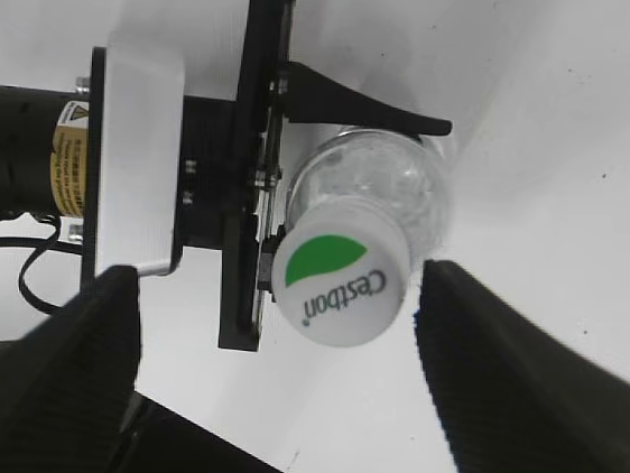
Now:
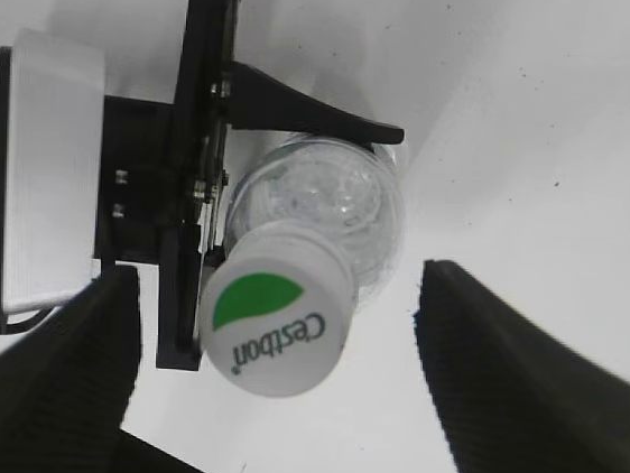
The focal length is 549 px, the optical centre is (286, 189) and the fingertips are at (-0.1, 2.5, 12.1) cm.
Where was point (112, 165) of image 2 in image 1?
[183, 156]
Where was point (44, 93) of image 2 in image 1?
[133, 87]
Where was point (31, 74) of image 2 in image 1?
[124, 71]
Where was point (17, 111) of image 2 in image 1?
[110, 103]
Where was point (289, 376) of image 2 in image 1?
[353, 328]
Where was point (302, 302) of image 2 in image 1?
[365, 260]
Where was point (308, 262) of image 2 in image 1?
[370, 227]
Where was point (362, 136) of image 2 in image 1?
[411, 128]
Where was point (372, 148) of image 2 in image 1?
[421, 139]
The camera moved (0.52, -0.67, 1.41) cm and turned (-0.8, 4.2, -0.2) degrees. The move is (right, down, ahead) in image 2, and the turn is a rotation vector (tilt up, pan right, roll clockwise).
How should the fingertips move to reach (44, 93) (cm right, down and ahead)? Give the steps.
Match in image 1: (133, 87)
Lens distortion: small
Without the rotation = (133, 87) rotated by (0.8, -4.2, 0.2) degrees = (89, 76)
Shift in x = 89 - 44 = 45 px
Pixels from centre = 89 - 286 = -197 px
Depth = (focal length · move right - pixels from centre · move ahead) / shift = (549 · 0.52 - (-197) · 1.41) / 45 = (285.48 - (-277.77)) / 45 = 563.25 / 45 = 12.5 cm
Right of the camera = (x - centre x) · depth / focal length = (44 - 286) · 12.5 / 549 = -5.5 cm
Down from the camera = (y - centre y) · depth / focal length = (93 - 189) · 12.5 / 549 = -2.2 cm
Offset = (right, down, depth) - fingertips = (-5.5, -2.2, 12.5) - (-0.1, 2.5, 12.1) = (-5.4, -4.7, 0.4) cm
Between the fingers? no
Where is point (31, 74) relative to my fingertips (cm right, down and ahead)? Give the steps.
Match in image 1: (124, 71)
Lens distortion: small
Without the rotation = (124, 71) rotated by (0.8, -4.2, 0.2) degrees = (79, 59)
Shift in x = 79 - 31 = 48 px
Pixels from centre = 79 - 286 = -207 px
Depth = (focal length · move right - pixels from centre · move ahead) / shift = (549 · 0.52 - (-207) · 1.41) / 48 = (285.48 - (-291.87)) / 48 = 577.35 / 48 = 12.0 cm
Right of the camera = (x - centre x) · depth / focal length = (31 - 286) · 12.0 / 549 = -5.6 cm
Down from the camera = (y - centre y) · depth / focal length = (74 - 189) · 12.0 / 549 = -2.5 cm
Offset = (right, down, depth) - fingertips = (-5.6, -2.5, 12.0) - (-0.1, 2.5, 12.1) = (-5.5, -5.0, -0.1) cm
Between the fingers? no
